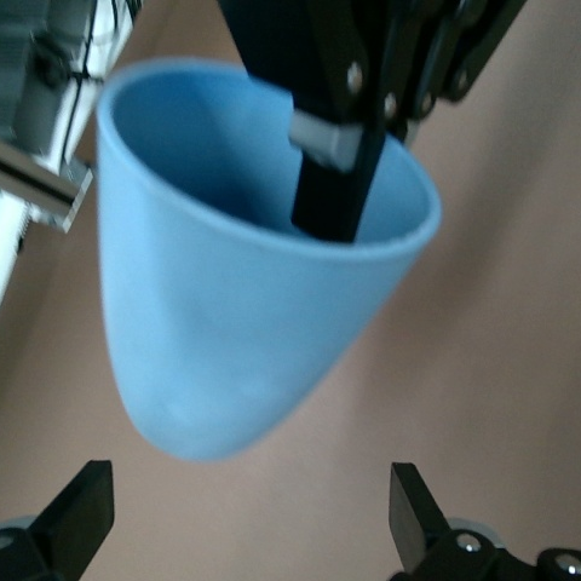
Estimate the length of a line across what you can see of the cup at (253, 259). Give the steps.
Real size ≈ 11.0 cm
Edges: (101, 259), (414, 259)
Size in pixels = 414 − 101 = 313 px
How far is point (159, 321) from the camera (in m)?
0.16
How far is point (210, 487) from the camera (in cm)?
44.1
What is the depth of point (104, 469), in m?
0.15
